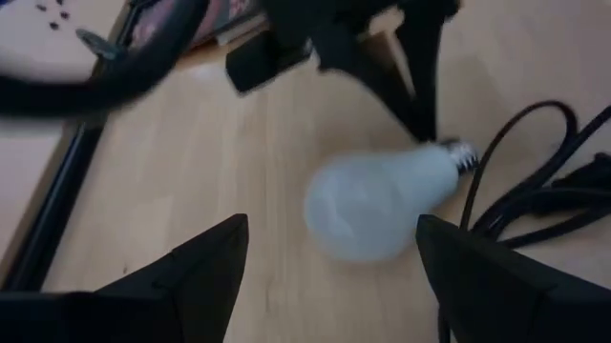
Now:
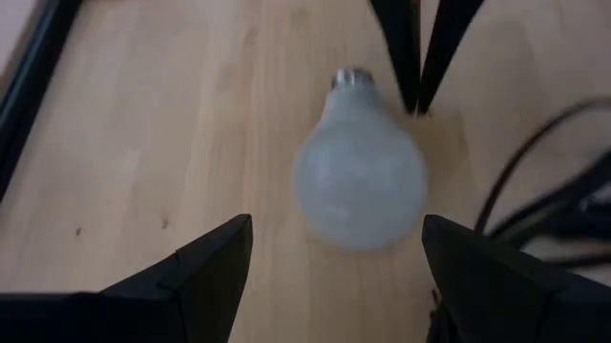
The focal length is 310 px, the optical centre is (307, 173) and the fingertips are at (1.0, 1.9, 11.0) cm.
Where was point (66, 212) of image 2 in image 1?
[112, 254]
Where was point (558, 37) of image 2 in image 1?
[510, 63]
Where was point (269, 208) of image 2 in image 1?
[290, 239]
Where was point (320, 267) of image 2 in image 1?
[338, 281]
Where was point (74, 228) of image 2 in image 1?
[121, 267]
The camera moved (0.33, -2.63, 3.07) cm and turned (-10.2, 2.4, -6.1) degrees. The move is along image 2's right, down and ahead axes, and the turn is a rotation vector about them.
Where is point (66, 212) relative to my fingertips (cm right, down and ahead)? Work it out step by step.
Same point in image 1: (112, 254)
Lens distortion: small
With the camera's turn undone = (112, 254) rotated by (10.2, -2.4, 6.1) degrees = (94, 177)
Disparity in y = 177 - 212 = -35 px
Pixels from centre = 177 - 173 = 4 px
Depth = (focal length * move down - pixels from centre * move ahead) / disparity = (310 * (-2.63) - 4 * 3.07) / (-35) = (-815.3 - 12.28) / (-35) = -827.58 / (-35) = 23.6 cm
Right of the camera ≈ -18.7 cm
Down from the camera ≈ 3.0 cm
From the fingertips = (right, down, depth) - fingertips = (-18.7, 3.0, 23.6) - (1.0, 1.9, 11.0) = (-19.7, 1.1, 12.6) cm
Between the fingers? no
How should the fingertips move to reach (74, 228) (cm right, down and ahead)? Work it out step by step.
Same point in image 1: (121, 267)
Lens distortion: small
With the camera's turn undone = (121, 267) rotated by (10.2, -2.4, 6.1) degrees = (103, 190)
Disparity in y = 190 - 228 = -38 px
Pixels from centre = 190 - 173 = 17 px
Depth = (focal length * move down - pixels from centre * move ahead) / disparity = (310 * (-2.63) - 17 * 3.07) / (-38) = (-815.3 - 52.19) / (-38) = -867.49 / (-38) = 22.8 cm
Right of the camera ≈ -17.4 cm
Down from the camera ≈ 4.1 cm
From the fingertips = (right, down, depth) - fingertips = (-17.4, 4.1, 22.8) - (1.0, 1.9, 11.0) = (-18.4, 2.2, 11.8) cm
Between the fingers? no
